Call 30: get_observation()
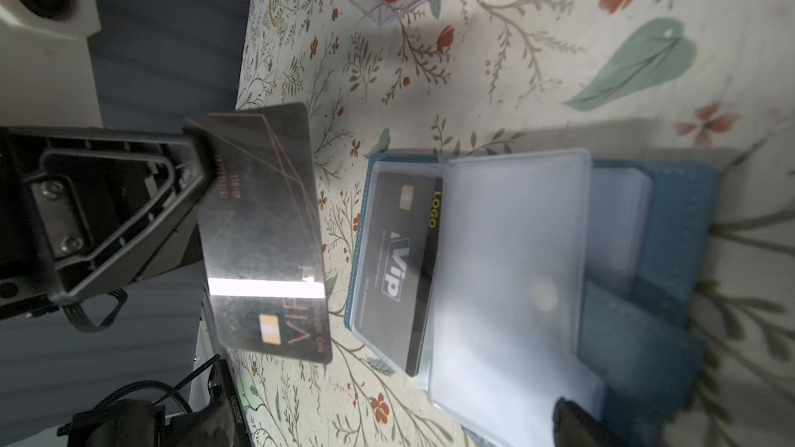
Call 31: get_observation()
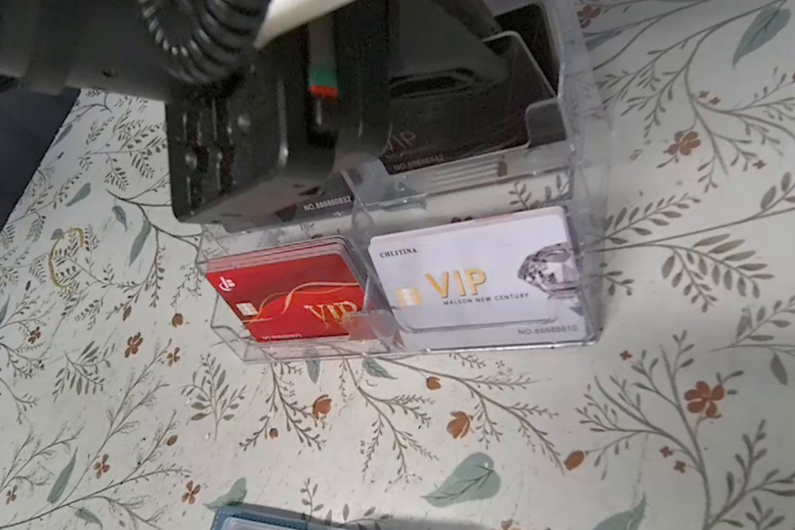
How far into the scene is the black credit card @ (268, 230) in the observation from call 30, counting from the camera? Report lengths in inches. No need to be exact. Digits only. 5
